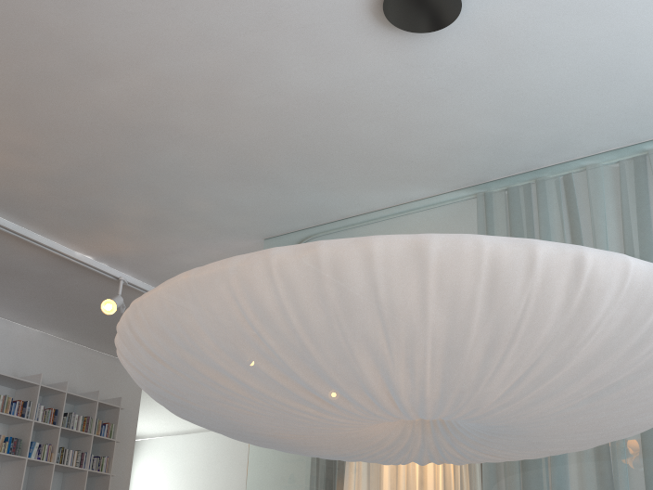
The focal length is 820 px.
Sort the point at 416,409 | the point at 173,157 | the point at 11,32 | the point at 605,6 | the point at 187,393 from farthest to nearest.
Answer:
the point at 173,157, the point at 11,32, the point at 605,6, the point at 187,393, the point at 416,409

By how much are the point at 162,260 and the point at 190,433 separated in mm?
4377

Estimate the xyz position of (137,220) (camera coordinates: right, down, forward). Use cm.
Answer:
(-90, -12, 400)

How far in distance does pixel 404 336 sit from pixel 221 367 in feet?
1.32

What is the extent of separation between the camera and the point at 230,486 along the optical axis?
7836mm

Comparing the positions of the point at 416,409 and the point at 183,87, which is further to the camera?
the point at 183,87

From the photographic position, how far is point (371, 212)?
3809 mm

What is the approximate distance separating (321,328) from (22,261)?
3.46 metres

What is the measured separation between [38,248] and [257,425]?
2.82 metres

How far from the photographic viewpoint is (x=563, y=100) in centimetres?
295

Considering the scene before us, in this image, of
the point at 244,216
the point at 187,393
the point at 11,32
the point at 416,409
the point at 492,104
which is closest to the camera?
the point at 416,409

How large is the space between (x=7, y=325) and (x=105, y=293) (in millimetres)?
926

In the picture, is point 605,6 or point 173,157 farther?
point 173,157

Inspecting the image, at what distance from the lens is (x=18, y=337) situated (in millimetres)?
5450

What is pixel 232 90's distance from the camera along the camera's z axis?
9.81 feet

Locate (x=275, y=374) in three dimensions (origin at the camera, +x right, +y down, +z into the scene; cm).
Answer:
(-10, 25, 160)

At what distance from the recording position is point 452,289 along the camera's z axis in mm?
1365

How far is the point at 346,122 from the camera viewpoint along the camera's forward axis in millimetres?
3147

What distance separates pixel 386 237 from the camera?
1.37m

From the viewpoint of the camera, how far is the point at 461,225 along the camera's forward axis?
3.50 metres

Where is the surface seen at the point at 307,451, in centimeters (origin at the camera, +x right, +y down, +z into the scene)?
(-5, 54, 215)

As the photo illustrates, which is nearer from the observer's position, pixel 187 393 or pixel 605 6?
pixel 187 393

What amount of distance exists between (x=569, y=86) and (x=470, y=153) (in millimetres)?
550
